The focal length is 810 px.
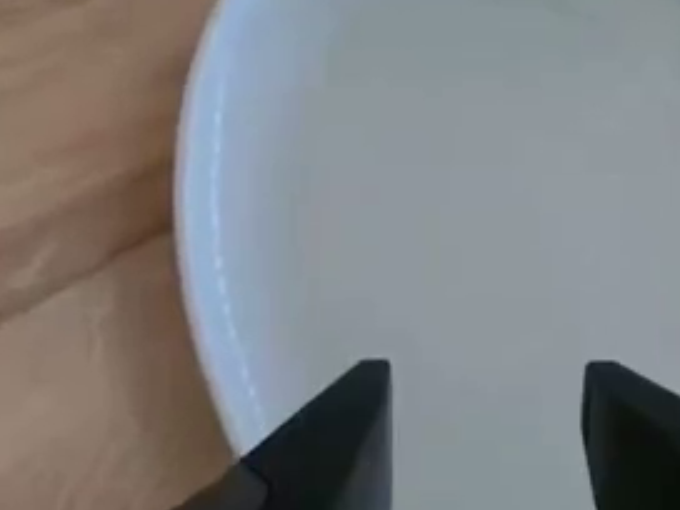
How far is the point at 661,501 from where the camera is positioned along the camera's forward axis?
0.254 feet

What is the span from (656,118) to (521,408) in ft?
0.42

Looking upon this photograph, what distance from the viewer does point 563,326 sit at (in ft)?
0.78

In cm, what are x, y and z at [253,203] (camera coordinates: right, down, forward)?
(-2.1, -1.3, 20.8)

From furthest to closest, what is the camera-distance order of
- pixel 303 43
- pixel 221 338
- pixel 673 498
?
pixel 303 43
pixel 221 338
pixel 673 498

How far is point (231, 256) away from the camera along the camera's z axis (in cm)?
20.1

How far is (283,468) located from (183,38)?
0.17 m

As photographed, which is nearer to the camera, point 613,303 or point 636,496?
point 636,496

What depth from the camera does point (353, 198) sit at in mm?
221

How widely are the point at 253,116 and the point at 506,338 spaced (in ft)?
0.30

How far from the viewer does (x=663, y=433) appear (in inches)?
3.07

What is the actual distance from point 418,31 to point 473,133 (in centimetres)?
3.5

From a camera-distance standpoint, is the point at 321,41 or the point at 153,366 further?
the point at 321,41

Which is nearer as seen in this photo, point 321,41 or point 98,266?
point 98,266

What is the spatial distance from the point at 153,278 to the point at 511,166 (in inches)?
4.44

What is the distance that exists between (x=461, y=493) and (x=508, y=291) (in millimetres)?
60

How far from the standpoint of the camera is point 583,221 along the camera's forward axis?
254 mm

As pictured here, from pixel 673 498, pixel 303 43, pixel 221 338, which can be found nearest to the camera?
pixel 673 498

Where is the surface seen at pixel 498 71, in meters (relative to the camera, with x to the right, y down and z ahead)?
(0.051, -0.059, 0.255)

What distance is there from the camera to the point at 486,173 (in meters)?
0.24

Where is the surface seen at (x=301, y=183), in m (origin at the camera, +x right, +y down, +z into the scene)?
(-0.010, -0.019, 0.216)

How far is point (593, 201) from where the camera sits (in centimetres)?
25.8

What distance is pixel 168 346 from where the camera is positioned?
0.653ft
